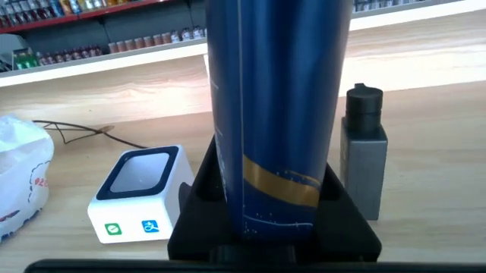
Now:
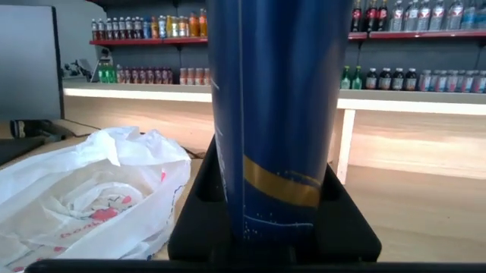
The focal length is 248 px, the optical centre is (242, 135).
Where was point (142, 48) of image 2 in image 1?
[58, 28]
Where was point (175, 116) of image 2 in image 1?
[62, 96]
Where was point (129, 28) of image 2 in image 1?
[34, 7]
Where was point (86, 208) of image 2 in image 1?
out of view
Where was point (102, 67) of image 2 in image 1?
[19, 58]
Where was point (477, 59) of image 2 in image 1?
out of view
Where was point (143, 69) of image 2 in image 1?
[68, 52]
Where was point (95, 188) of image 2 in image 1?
out of view
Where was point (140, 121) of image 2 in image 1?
[31, 109]
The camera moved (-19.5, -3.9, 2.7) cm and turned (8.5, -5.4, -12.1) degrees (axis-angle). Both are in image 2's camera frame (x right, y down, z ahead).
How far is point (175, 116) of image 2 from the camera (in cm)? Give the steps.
Match in image 1: (62, 96)
Lens distortion: small
Corrected for the turn = (62, 96) rotated by (-8.5, 5.4, 12.1) degrees = (106, 103)
Shift in x = 106 - 175 = -69 px
Pixels from centre = 106 - 242 = -136 px
Depth = (focal length * move right - pixels from centre * move ahead) / shift = (248 * (-19.5) - (-136) * 2.7) / (-69) = (-4836 - (-367.2)) / (-69) = -4468.8 / (-69) = 64.8 cm
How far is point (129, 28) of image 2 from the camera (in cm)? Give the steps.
Match in image 1: (34, 7)
Lens distortion: small
Corrected for the turn = (34, 7) rotated by (-8.5, 5.4, 12.1) degrees = (106, 24)
Shift in x = 106 - 129 = -23 px
Pixels from centre = 106 - 242 = -136 px
Depth = (focal length * move right - pixels from centre * move ahead) / shift = (248 * (-19.5) - (-136) * 2.7) / (-23) = (-4836 - (-367.2)) / (-23) = -4468.8 / (-23) = 194.3 cm
